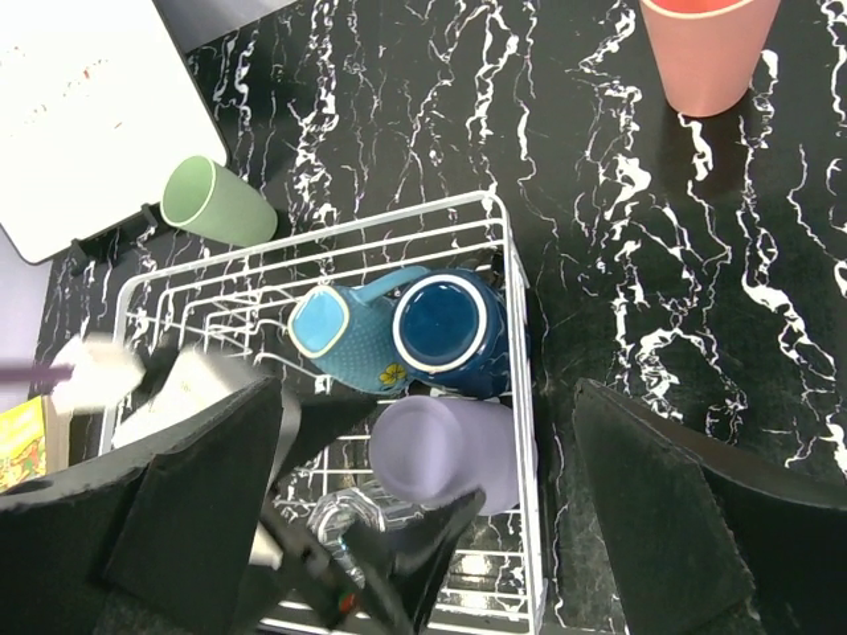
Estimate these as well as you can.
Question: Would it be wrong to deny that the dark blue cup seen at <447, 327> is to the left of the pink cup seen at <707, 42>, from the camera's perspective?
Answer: Yes.

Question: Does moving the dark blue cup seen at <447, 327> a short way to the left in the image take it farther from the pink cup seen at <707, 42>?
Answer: Yes.

